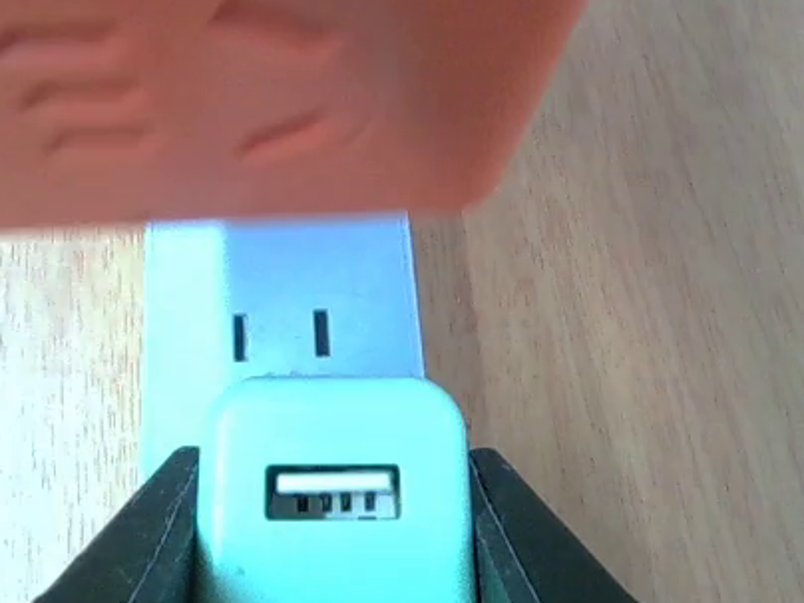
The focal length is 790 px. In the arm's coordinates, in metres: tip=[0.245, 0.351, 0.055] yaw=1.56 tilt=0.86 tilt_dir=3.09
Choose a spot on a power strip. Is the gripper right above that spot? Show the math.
Power strip: pixel (275, 279)
Spot straight below the gripper: (333, 490)
Error right in the picture ≈ -0.008 m
Error up in the picture ≈ 0.033 m
Picture right, in the arm's axes = (cos(yaw), sin(yaw)) = (cos(1.56), sin(1.56)) = (0.011, 1.000)
Picture up, in the arm's axes = (-sin(yaw), cos(yaw)) = (-1.000, 0.011)
Move = error right × picture right + error up × picture up = -0.008 × (0.011, 1.000) + 0.033 × (-1.000, 0.011) = (-0.033, -0.008) m
Target = tip + move = (0.245, 0.351) + (-0.033, -0.008) = (0.212, 0.343) m
Length of the move = √((-0.033)² + (-0.008)²) = 0.034 m
Lined up (within 0.02 m)? 0.034 ≥ 0.02, so no
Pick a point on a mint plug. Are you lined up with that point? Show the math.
Mint plug: pixel (335, 438)
Spot straight below the gripper: (333, 490)
Error right in the picture ≈ -0.001 m
Error up in the picture ≈ 0.003 m
Picture right, in the arm's axes = (cos(yaw), sin(yaw)) = (cos(1.56), sin(1.56)) = (0.011, 1.000)
Picture up, in the arm's axes = (-sin(yaw), cos(yaw)) = (-1.000, 0.011)
Move = error right × picture right + error up × picture up = -0.001 × (0.011, 1.000) + 0.003 × (-1.000, 0.011) = (-0.003, -0.001) m
Target = tip + move = (0.245, 0.351) + (-0.003, -0.001) = (0.242, 0.350) m
Length of the move = √((-0.003)² + (-0.001)²) = 0.003 m
Lined up (within 0.02 m)? 0.003 < 0.02, so yes
